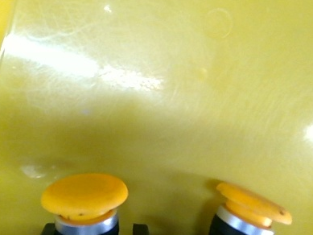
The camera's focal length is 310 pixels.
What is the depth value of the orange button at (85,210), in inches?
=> 5.0in
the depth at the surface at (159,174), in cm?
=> 17.7cm
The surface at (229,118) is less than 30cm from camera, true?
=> Yep
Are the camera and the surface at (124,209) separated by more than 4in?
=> Yep
